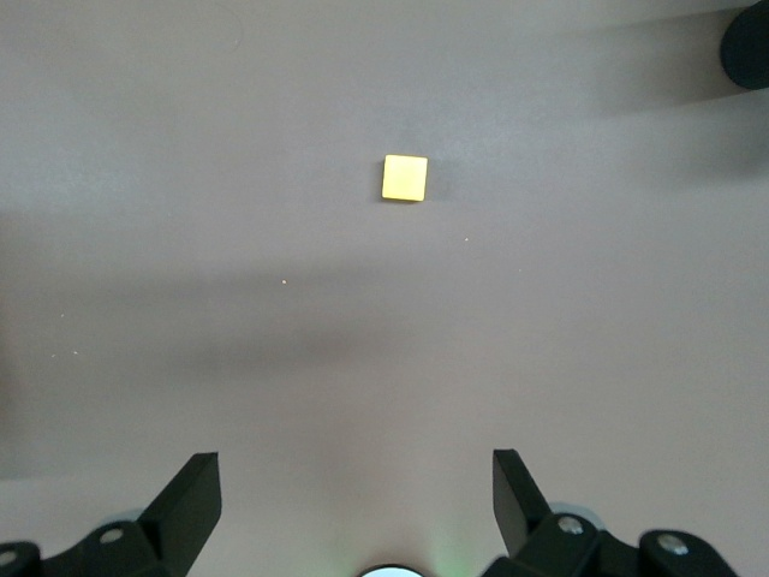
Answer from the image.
does the tool need to go right to center on the small bright yellow block
(Y/N) Y.
